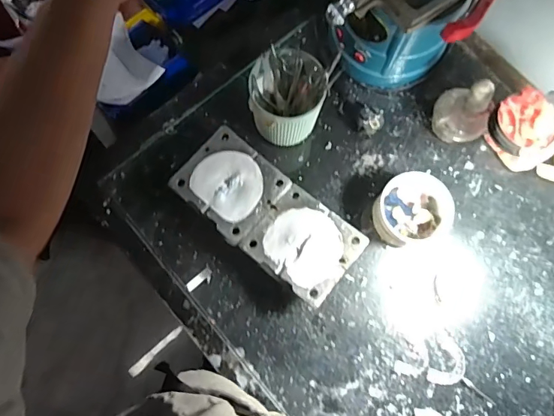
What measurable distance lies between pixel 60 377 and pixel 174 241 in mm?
877

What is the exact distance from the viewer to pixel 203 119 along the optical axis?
0.65 m

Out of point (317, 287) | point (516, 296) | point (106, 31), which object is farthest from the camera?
point (516, 296)

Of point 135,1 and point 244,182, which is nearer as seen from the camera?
point 244,182

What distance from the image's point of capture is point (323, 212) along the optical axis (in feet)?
1.90

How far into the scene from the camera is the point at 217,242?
0.61 meters

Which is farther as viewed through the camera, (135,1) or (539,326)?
(135,1)

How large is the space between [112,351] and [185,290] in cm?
82.1

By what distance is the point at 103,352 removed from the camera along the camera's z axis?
1.26m

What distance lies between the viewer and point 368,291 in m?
0.60

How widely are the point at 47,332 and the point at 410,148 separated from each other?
44.02 inches

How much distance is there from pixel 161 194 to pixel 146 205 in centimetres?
2.6

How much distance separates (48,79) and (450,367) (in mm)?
562

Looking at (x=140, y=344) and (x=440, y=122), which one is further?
(x=140, y=344)

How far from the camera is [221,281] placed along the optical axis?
0.59 metres

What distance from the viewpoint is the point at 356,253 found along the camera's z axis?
562mm

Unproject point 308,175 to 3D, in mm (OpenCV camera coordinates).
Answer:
(45, -48, 633)

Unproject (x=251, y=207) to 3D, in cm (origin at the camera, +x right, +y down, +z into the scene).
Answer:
(-3.4, -0.1, 58.1)

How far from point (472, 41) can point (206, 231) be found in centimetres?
51.0

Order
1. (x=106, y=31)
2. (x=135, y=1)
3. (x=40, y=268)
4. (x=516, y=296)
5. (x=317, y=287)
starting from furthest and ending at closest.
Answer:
(x=40, y=268) > (x=135, y=1) > (x=516, y=296) > (x=317, y=287) > (x=106, y=31)

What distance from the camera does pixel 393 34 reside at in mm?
551

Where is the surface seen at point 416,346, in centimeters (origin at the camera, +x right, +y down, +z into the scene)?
(18.5, 18.4, 58.2)

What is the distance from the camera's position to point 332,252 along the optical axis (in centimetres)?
55.6
